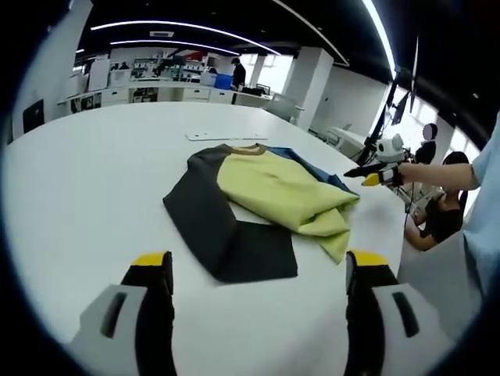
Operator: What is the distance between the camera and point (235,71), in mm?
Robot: about 3849 mm
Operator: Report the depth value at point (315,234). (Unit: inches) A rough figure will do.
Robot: about 9 in
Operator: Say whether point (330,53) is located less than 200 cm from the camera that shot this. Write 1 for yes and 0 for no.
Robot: 0
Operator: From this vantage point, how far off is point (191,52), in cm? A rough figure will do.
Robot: about 462 cm
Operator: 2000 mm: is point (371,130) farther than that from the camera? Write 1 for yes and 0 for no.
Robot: 1
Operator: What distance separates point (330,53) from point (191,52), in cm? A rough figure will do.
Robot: about 520 cm
